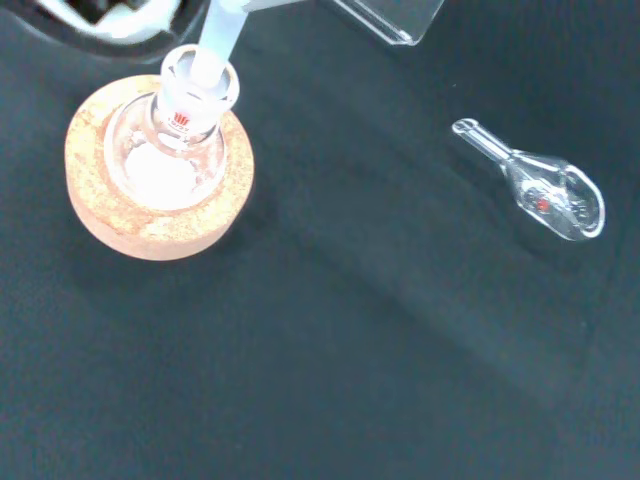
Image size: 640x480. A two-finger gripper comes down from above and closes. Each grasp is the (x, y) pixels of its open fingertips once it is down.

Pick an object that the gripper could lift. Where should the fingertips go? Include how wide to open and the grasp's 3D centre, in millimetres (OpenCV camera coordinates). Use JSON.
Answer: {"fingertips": [[495, 149], [605, 229]], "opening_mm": 88, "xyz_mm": [139, -31, 374]}

